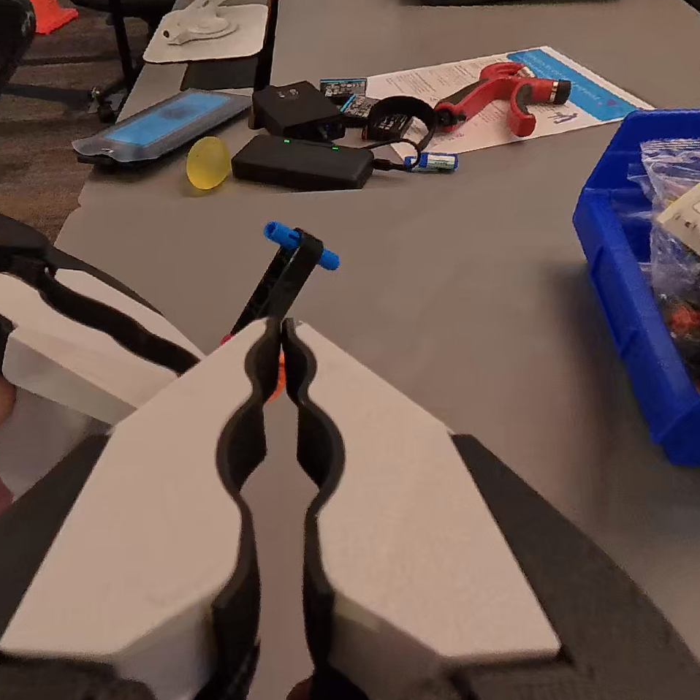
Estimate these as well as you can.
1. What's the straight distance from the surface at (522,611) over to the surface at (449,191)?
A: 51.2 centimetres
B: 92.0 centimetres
A: 51.2 centimetres
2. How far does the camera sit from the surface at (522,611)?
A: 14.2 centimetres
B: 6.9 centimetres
B: 6.9 centimetres
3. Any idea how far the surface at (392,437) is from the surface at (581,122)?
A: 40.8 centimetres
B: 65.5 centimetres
B: 65.5 centimetres
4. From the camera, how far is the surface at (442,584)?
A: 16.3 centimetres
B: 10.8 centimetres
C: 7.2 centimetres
C: 7.2 centimetres
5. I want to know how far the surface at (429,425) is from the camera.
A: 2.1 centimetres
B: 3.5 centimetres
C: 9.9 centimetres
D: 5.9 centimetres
C: 9.9 centimetres
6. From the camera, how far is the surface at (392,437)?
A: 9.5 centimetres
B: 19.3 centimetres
A: 9.5 centimetres
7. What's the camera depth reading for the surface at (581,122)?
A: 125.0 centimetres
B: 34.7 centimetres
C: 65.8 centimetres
C: 65.8 centimetres
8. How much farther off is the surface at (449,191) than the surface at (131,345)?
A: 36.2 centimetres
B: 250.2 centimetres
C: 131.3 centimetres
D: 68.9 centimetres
A: 36.2 centimetres
